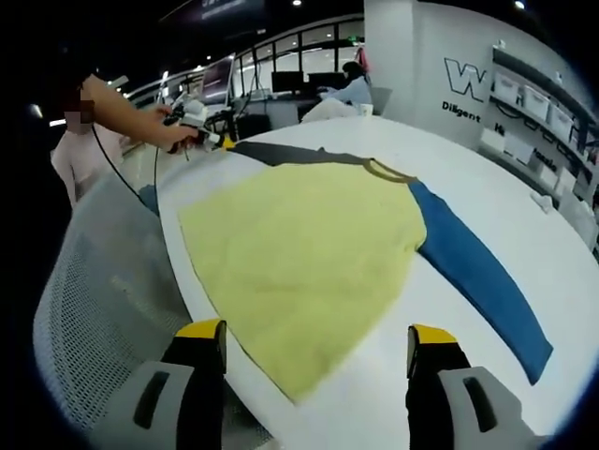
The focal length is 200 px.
Given the collar at <384, 171> and the blue sleeve at <477, 277>, the farther one from the lens is the collar.
The real-world distance between the collar at <384, 171> and the blue sleeve at <477, 277> is approximately 11.7 inches.
The point at <429, 98> has a depth from the camera of 68.6 inches.
Comparing the point at <330, 397> and the point at <449, 172>, the smaller distance from the camera belongs to the point at <330, 397>.
Of the point at <242, 171> and the point at <339, 136>, the lower depth value goes to the point at <242, 171>.
